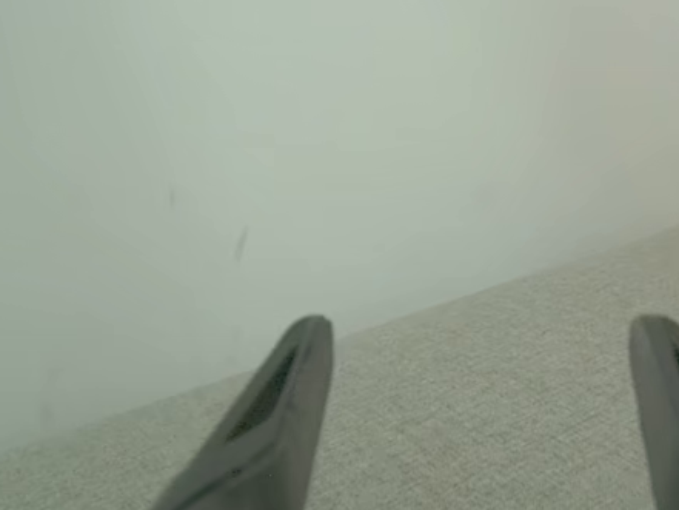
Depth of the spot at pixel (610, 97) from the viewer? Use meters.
0.536 m

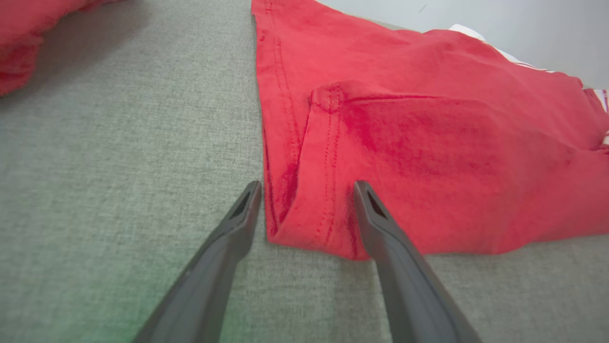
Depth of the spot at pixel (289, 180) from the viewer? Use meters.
0.104 m

